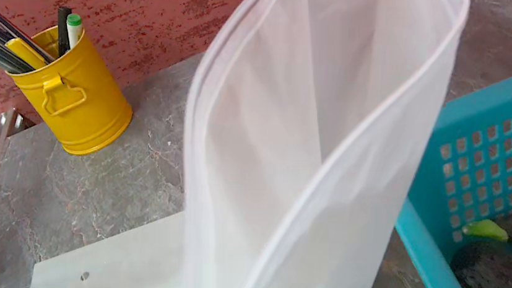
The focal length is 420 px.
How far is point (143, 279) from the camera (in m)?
0.35
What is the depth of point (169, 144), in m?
0.48
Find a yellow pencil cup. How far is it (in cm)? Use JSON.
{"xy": [75, 95], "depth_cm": 45.5}
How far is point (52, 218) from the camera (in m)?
0.44
